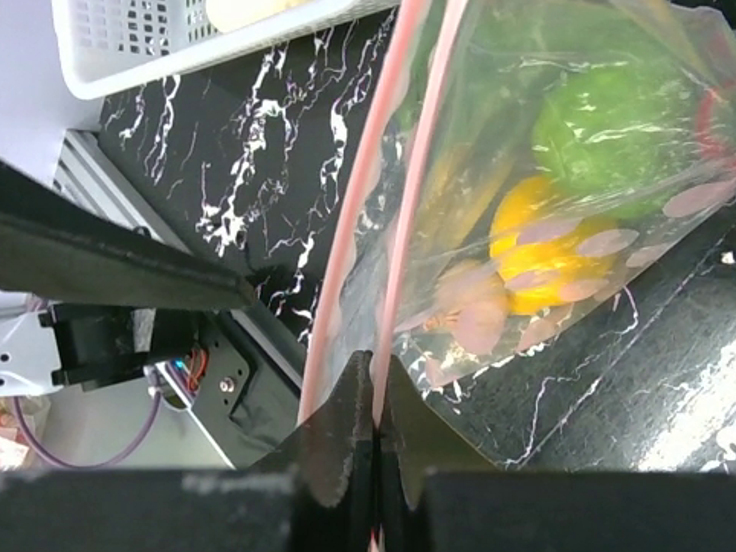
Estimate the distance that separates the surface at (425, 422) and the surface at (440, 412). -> ~35.7 cm
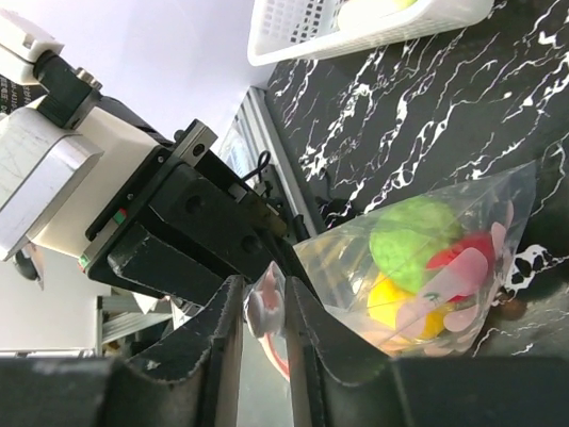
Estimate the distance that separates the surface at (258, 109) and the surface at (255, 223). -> ~62.4 cm
